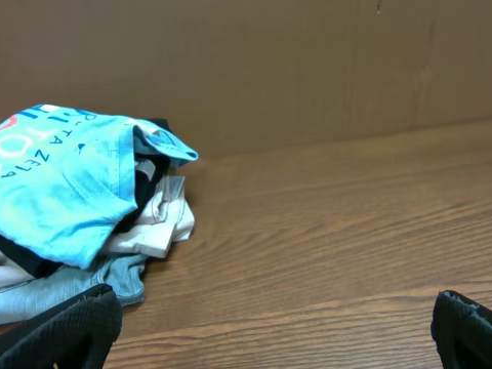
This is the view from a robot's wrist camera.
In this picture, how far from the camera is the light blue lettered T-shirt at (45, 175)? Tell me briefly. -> Its depth is about 328 mm.
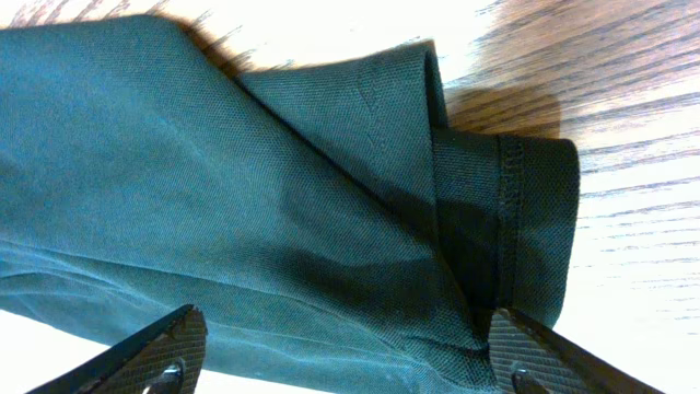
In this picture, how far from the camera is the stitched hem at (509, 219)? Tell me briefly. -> Its depth is about 116 mm.
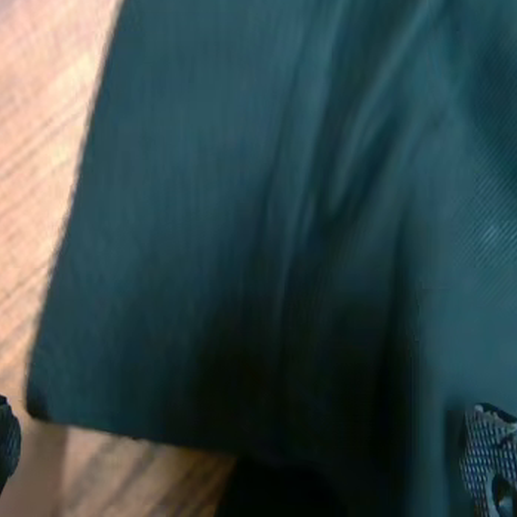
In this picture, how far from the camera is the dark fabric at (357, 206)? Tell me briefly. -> Its depth is about 115 mm.
